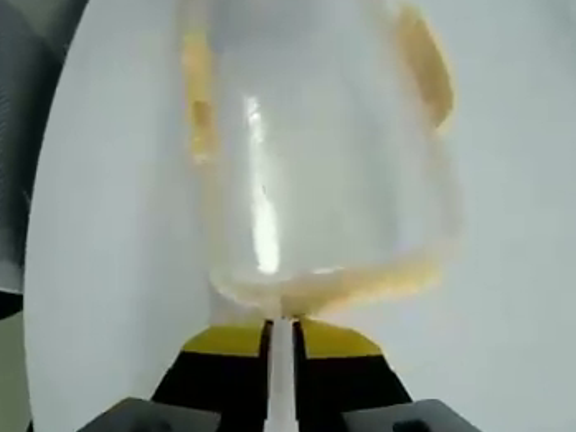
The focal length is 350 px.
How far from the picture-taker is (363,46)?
240 mm

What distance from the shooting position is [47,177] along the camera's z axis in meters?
0.192

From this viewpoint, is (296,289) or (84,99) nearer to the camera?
(296,289)

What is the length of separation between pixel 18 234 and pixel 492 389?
0.338 meters

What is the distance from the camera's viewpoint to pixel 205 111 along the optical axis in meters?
0.213

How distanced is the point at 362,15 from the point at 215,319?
0.251m

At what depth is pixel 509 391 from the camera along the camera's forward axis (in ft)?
0.633

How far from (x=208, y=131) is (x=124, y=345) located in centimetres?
14.1

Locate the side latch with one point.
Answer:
(426,71)

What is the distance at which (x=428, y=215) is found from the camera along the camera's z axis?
0.707ft

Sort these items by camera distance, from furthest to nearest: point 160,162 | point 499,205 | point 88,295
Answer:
point 499,205
point 160,162
point 88,295

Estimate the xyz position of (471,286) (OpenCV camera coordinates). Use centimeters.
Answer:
(12.1, 5.0, 20.8)

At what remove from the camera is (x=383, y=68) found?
0.236 meters

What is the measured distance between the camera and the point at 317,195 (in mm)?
207

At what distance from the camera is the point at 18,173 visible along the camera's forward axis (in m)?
0.197

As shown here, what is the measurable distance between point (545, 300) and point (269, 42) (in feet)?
0.952

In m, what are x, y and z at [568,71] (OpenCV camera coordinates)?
(0.326, -0.149, 0.279)
